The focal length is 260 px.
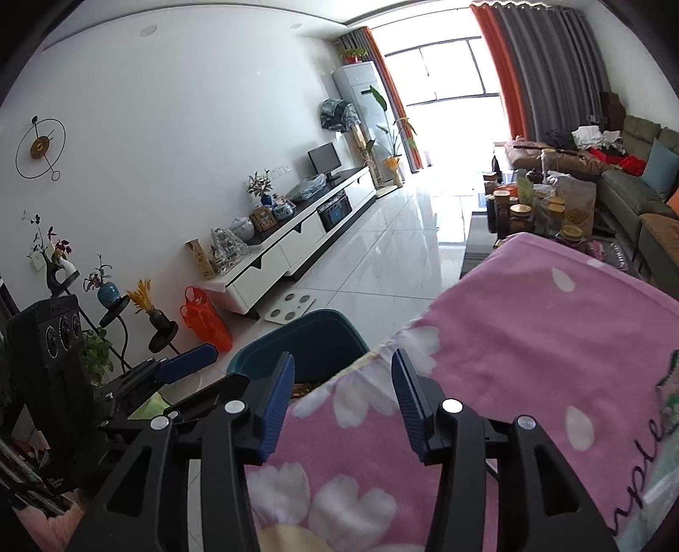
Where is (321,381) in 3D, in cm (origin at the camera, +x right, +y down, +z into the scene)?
(-3.6, 15.5, 44.1)

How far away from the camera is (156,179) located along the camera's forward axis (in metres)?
1.25

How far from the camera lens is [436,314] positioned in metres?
0.24

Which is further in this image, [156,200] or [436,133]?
[436,133]

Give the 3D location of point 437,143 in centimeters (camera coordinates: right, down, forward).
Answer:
(137.5, -216.8, 311.5)

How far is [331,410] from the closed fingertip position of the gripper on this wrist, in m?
0.09

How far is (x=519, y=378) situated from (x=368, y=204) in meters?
2.71

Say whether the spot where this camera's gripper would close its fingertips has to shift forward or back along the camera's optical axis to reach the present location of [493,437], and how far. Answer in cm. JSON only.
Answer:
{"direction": "back", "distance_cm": 7.1}

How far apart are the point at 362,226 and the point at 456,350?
2.23 metres

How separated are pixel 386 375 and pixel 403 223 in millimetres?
2075

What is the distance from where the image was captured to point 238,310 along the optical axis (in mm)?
1555

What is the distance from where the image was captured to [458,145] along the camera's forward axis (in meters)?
2.98

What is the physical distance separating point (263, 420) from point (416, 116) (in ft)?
13.33

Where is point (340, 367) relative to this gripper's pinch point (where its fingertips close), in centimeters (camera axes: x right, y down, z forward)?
(-0.4, 8.7, 30.2)

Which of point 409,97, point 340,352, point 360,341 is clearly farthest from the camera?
point 409,97

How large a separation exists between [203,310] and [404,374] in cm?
156.9

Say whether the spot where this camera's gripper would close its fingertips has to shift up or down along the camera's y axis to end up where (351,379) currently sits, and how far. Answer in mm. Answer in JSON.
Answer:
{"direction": "down", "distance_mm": 37}

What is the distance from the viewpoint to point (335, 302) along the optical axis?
1.55m

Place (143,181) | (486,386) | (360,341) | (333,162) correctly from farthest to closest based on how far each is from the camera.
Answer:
1. (333,162)
2. (143,181)
3. (360,341)
4. (486,386)

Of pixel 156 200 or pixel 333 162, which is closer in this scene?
pixel 156 200

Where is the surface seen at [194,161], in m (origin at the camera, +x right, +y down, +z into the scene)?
(-1.038, -0.932, 1.438)

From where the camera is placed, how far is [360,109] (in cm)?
253.2

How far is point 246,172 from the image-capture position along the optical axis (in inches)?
71.05

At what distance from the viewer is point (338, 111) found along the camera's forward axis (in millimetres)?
2397

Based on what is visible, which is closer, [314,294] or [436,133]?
[314,294]

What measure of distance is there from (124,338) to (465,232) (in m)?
2.39

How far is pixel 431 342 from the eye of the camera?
217 mm
